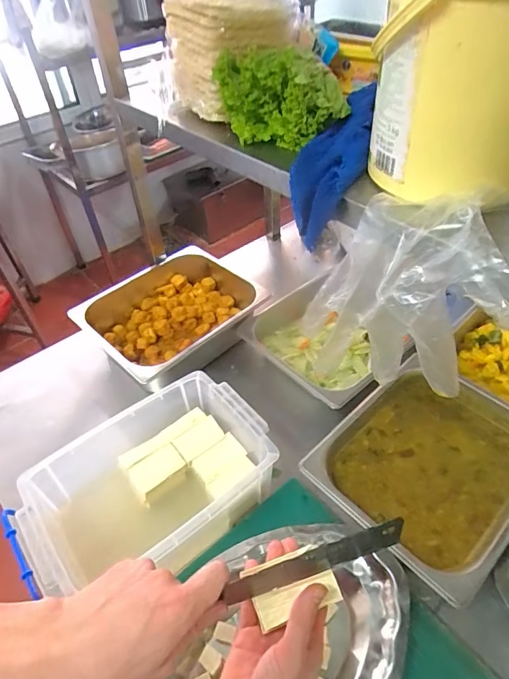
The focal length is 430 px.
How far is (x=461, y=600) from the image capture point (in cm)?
54.5

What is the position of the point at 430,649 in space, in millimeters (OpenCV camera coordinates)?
(222, 392, 545)

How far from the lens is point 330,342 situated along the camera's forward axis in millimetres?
481

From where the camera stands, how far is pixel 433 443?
0.74m

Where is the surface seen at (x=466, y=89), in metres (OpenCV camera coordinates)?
(0.181, -0.212, 0.370)

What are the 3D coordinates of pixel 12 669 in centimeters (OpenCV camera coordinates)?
(-15.5, 21.2, 27.5)

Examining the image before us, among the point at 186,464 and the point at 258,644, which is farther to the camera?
the point at 186,464

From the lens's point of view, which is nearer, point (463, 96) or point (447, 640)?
point (463, 96)

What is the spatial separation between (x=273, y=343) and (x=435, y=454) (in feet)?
1.27

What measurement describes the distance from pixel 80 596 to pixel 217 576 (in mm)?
102

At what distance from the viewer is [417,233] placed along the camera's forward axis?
0.41 m

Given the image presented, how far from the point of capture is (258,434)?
0.65m

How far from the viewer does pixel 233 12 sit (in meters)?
0.54

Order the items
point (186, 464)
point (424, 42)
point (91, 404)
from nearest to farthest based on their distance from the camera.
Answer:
point (424, 42), point (186, 464), point (91, 404)

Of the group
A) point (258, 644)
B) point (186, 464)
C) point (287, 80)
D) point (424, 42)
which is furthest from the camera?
point (186, 464)

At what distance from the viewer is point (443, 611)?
0.60 m

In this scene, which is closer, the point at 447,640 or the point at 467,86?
the point at 467,86

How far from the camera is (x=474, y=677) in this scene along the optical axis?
52.4cm

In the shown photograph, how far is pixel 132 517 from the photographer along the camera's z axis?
0.67 m

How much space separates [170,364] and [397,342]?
0.45 m

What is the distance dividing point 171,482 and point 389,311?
0.46 m

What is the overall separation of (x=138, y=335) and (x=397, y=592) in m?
0.70

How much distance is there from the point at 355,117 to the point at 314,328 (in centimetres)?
26.7
